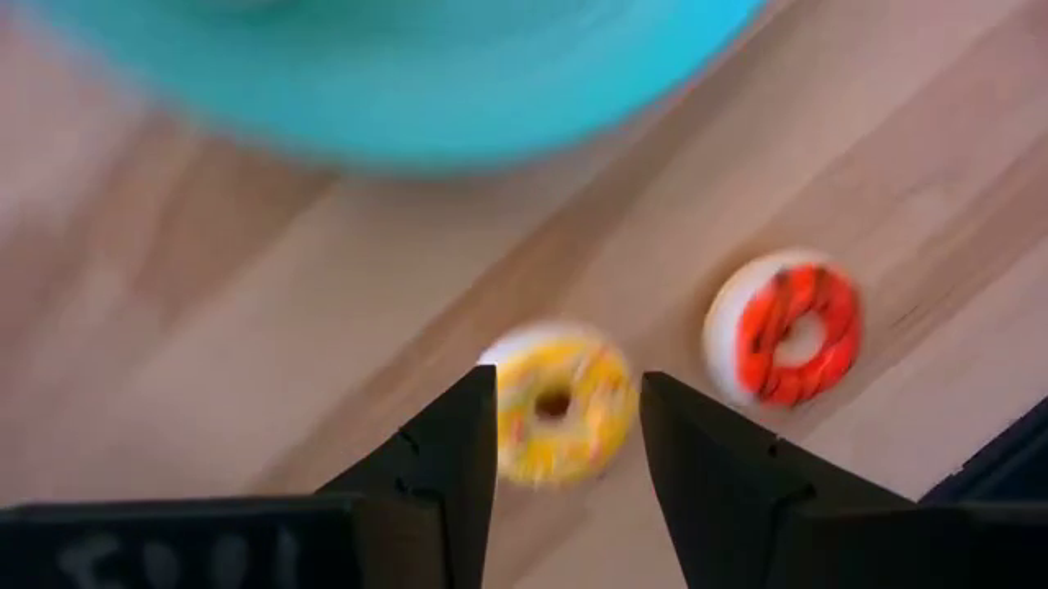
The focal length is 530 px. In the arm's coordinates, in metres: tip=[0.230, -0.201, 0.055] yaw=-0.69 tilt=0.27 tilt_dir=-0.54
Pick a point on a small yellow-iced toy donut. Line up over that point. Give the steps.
Small yellow-iced toy donut: pixel (557, 401)
Where the gripper would land: (534, 336)
Error right in the image ≈ 0.005 m
Error up in the image ≈ -0.019 m
Image right, in the arm's axes = (cos(yaw), sin(yaw)) = (cos(-0.69), sin(-0.69)) = (0.771, -0.637)
Image up, in the arm's axes = (-sin(yaw), cos(yaw)) = (0.637, 0.771)
Move = error right * image right + error up * image up = 0.005 * (0.771, -0.637) + (-0.019) * (0.637, 0.771) = (-0.008, -0.018) m
Goal = tip + move = (0.230, -0.201) + (-0.008, -0.018) = (0.222, -0.219) m
Length of the move = sqrt((-0.008)^2 + (-0.018)^2) = 0.01970 m
Lined up before the move (within 0.02 m)? 0.01970 < 0.02, so yes
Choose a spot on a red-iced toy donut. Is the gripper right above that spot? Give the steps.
Red-iced toy donut: pixel (783, 328)
Where the gripper would land: (534, 336)
Error right in the image ≈ 0.072 m
Error up in the image ≈ -0.003 m
Image right, in the arm's axes = (cos(yaw), sin(yaw)) = (cos(-0.69), sin(-0.69)) = (0.771, -0.637)
Image up, in the arm's axes = (-sin(yaw), cos(yaw)) = (0.637, 0.771)
Move = error right * image right + error up * image up = 0.072 * (0.771, -0.637) + (-0.003) * (0.637, 0.771) = (0.054, -0.048) m
Goal = tip + move = (0.230, -0.201) + (0.054, -0.048) = (0.284, -0.249) m
Length of the move = sqrt(0.054^2 + (-0.048)^2) = 0.072 m
Lined up (within 0.02 m)? 0.072 >= 0.02, so no
